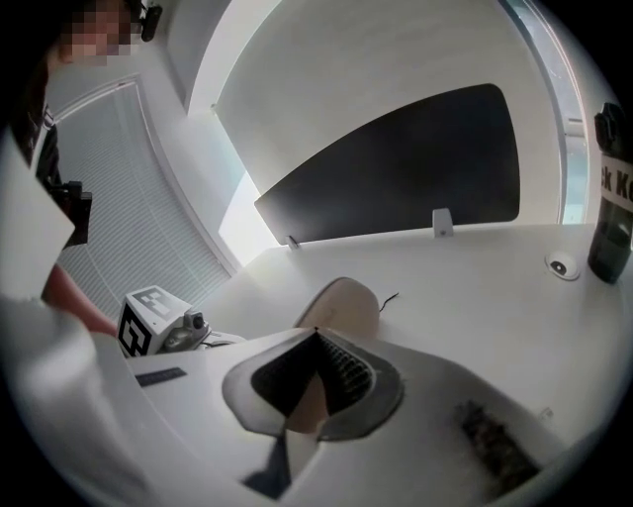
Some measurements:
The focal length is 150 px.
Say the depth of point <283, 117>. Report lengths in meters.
0.472 meters

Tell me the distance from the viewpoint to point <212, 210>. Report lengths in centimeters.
71.9 centimeters

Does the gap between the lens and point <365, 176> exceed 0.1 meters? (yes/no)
yes

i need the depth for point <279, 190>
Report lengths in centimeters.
47.8 centimeters

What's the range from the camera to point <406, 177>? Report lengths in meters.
0.247 meters

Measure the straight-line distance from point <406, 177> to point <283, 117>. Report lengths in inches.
21.9 inches

